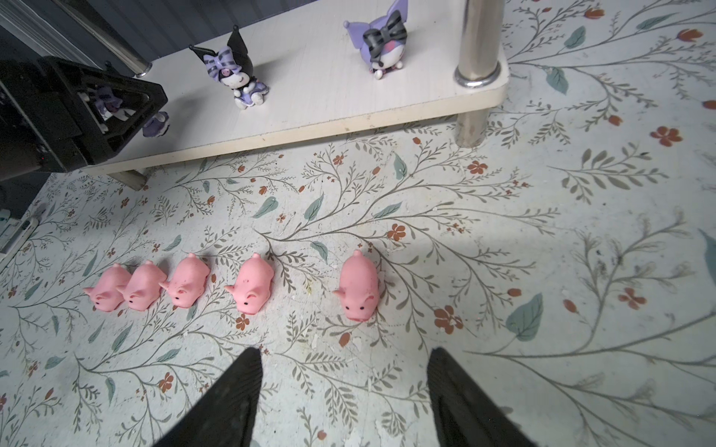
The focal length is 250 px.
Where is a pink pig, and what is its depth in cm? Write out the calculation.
Location: (356, 292)
Edge pixels: (339, 279), (378, 293)
Size in pixels = √((378 − 339)² + (293 − 279)²) = 41 px
Physical size ≈ 3.1 cm
Distance from the camera = focal length × physical size / size in pixels = 250 × 3.1 / 41 = 18.9 cm
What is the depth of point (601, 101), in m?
0.212
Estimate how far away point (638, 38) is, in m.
0.225
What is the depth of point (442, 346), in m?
0.177
